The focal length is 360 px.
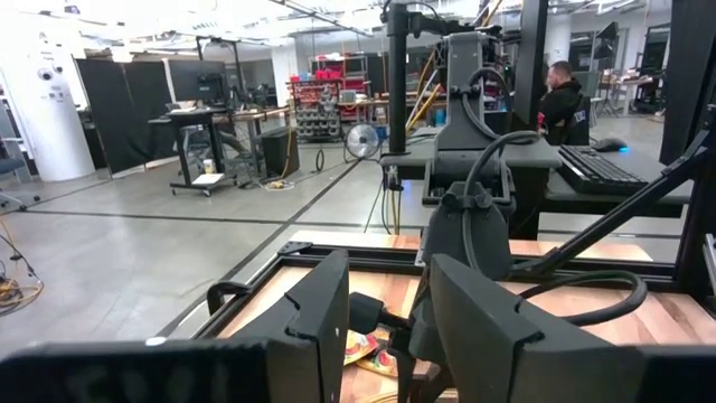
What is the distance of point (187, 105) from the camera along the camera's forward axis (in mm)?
3748

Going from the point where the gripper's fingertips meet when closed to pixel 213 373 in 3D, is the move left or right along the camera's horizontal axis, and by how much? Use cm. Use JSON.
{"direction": "left", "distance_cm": 2.5}

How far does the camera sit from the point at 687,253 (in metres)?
0.545

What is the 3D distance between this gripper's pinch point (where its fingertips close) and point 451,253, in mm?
164

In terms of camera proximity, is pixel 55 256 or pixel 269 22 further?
pixel 269 22

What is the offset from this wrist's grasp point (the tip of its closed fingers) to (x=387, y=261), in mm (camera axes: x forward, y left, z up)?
(590, -41, -90)

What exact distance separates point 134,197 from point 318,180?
2.008 m

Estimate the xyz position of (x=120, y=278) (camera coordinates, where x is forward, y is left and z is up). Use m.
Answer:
(2.331, 1.564, -0.478)

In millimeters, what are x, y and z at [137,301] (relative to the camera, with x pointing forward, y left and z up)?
(2069, 1291, -560)

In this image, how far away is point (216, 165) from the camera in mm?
4048

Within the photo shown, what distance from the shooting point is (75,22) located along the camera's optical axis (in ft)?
15.238

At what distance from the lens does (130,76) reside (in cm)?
442.0

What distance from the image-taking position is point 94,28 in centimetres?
474.3

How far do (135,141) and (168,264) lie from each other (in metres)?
2.901

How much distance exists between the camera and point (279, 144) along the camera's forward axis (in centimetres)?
401.5

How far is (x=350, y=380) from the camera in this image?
45.2cm

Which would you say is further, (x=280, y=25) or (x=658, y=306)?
(x=280, y=25)

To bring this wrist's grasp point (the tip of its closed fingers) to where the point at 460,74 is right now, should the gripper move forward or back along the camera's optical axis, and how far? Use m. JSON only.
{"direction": "forward", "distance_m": 0.301}

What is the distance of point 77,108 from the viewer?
15.288ft

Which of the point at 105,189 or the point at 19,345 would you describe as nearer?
the point at 19,345

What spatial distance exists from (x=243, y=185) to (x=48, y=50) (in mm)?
3043

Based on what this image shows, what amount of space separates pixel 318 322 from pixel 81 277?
9.845ft

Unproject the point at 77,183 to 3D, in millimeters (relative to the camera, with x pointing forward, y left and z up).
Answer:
(4617, 3651, 276)

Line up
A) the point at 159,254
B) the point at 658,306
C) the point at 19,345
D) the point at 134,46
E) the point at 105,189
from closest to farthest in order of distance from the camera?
the point at 658,306
the point at 19,345
the point at 159,254
the point at 105,189
the point at 134,46

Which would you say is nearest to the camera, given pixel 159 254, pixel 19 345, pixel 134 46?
pixel 19 345

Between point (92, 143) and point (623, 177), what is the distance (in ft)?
19.334

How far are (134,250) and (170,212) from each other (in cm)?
79.1
